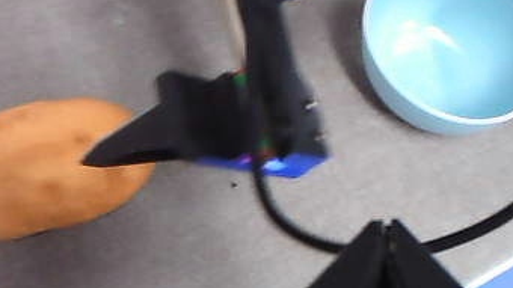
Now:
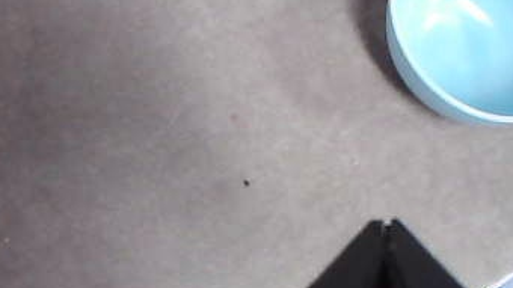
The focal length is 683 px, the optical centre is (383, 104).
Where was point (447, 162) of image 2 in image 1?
[420, 172]
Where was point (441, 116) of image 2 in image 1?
[415, 129]
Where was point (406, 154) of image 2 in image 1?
[382, 165]
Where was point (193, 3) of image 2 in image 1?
[191, 31]
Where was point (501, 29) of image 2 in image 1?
[470, 56]
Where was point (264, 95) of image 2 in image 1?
hidden
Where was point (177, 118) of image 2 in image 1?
hidden
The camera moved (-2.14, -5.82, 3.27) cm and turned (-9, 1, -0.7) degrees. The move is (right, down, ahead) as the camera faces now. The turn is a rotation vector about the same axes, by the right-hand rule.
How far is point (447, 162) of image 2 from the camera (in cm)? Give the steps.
Same point in image 1: (420, 172)
Lens distortion: small
Corrected for the turn = (420, 172) rotated by (9, -1, 0.7) degrees = (408, 65)
Parallax in y = 65 - 162 = -97 px
Pixels from centre = 65 - 104 = -39 px
Depth = (focal length × move down - pixels from centre × move ahead) / parallax = (683 × (-5.82) - (-39) × 3.27) / (-97) = (-3975.06 - (-127.53)) / (-97) = -3847.53 / (-97) = 39.7 cm
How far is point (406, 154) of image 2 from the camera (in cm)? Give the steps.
Same point in image 1: (382, 165)
Lens distortion: small
Corrected for the turn = (382, 165) rotated by (9, -1, 0.7) degrees = (370, 57)
Parallax in y = 57 - 154 = -97 px
Pixels from centre = 57 - 104 = -47 px
Depth = (focal length × move down - pixels from centre × move ahead) / parallax = (683 × (-5.82) - (-47) × 3.27) / (-97) = (-3975.06 - (-153.69)) / (-97) = -3821.37 / (-97) = 39.4 cm
